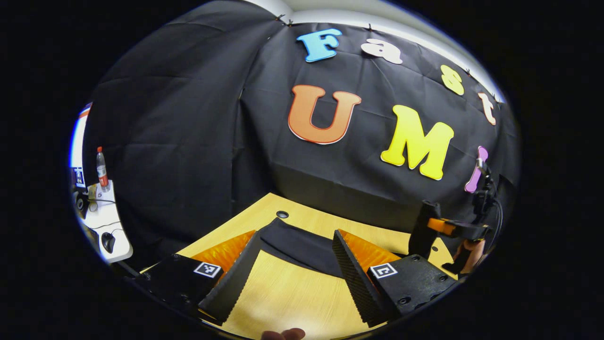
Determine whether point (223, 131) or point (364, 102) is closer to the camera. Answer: Point (364, 102).
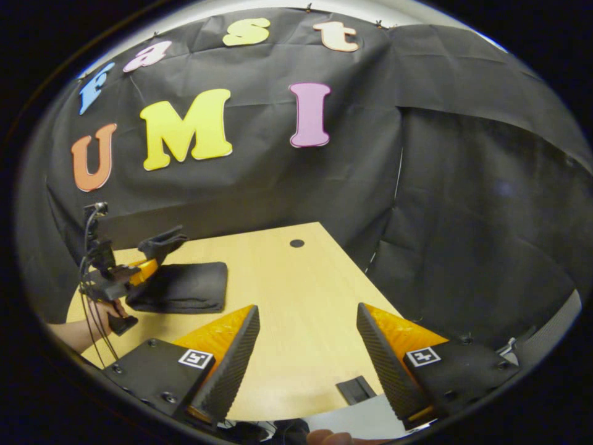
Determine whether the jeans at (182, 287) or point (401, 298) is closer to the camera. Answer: The jeans at (182, 287).
